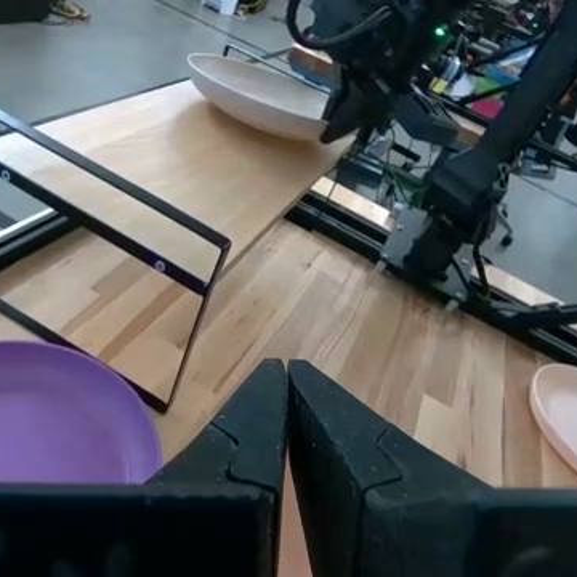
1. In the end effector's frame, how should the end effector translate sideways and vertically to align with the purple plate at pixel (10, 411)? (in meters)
0.180m left / 0.153m down
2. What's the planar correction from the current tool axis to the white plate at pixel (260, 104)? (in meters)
0.004m right / 0.055m up
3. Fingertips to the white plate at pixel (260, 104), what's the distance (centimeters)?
41.1cm
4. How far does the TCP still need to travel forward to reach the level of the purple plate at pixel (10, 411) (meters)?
0.226m
